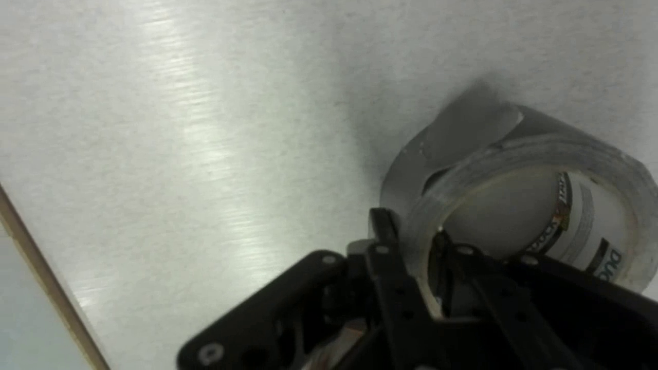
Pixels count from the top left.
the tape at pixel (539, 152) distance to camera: 119 millimeters
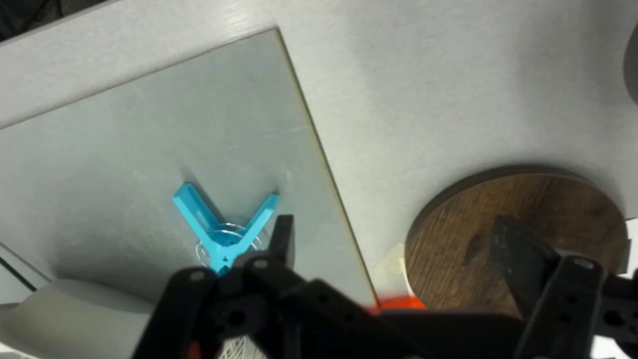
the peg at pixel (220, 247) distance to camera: 305 millimeters
